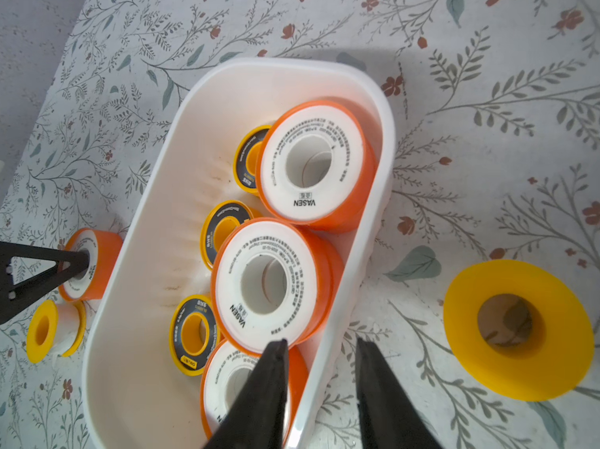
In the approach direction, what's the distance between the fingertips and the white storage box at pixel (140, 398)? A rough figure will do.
Roughly 5 centimeters ahead of the tips.
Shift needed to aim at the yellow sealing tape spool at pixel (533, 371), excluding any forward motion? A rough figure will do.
Jog 9 centimeters to the right and 3 centimeters down.
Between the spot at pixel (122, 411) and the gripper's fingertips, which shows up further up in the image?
The gripper's fingertips are further up in the image.
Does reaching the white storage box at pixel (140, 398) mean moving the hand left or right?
Going by the photo, left.
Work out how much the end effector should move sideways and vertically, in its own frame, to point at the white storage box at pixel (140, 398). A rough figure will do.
The in-plane displacement from the gripper axis to the white storage box at pixel (140, 398) amounts to 13 centimeters to the left and 11 centimeters down.
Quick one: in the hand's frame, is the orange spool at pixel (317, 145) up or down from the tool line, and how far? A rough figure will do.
About 5 centimeters up.
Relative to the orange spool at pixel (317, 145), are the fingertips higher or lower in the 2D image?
In the 2D image, the fingertips appear lower than the orange spool at pixel (317, 145).
